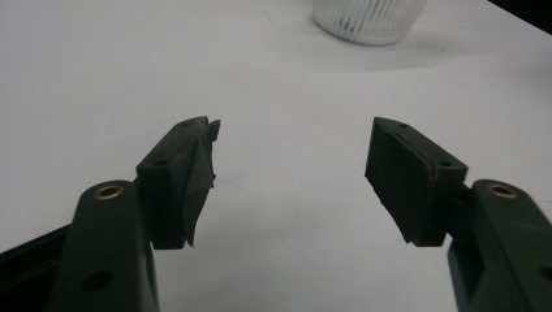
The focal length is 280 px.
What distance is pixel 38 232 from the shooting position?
128 millimetres

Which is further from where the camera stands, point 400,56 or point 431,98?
point 400,56

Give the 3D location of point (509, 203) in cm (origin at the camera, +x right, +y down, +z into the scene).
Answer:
(5.6, 1.1, 6.7)

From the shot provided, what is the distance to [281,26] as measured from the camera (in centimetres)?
31.9

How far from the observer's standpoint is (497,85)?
329 millimetres

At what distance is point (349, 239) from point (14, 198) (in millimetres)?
171

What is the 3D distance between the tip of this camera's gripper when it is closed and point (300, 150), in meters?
0.088

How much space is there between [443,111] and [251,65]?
185 millimetres

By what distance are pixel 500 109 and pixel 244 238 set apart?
0.302 meters

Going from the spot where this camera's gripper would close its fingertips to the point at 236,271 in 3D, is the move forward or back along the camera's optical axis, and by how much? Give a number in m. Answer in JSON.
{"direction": "forward", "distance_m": 0.026}

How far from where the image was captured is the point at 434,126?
247 millimetres

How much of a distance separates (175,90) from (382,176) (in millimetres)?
168

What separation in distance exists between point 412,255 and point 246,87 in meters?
0.167

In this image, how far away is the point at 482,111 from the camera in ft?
0.924

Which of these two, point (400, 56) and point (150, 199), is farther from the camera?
point (400, 56)

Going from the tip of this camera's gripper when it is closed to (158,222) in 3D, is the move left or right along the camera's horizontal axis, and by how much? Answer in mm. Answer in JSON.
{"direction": "left", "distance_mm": 38}

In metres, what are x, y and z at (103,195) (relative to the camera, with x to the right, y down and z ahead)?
(-0.045, 0.010, 0.073)

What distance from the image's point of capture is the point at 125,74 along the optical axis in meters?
0.212

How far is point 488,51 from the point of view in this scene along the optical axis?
398mm

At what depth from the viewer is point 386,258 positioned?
15.4cm

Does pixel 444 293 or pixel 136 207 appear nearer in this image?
pixel 136 207

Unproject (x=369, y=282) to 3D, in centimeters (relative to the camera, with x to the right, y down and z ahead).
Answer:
(4.7, 6.4, 14.3)

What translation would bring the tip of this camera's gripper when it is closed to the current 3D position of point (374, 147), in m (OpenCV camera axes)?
(0.032, 0.001, -0.002)

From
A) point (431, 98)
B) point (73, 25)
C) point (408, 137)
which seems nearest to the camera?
point (408, 137)

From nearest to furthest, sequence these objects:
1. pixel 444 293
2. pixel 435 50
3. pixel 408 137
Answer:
pixel 408 137, pixel 444 293, pixel 435 50

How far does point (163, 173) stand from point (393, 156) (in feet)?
0.234

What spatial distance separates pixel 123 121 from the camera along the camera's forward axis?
0.181 meters
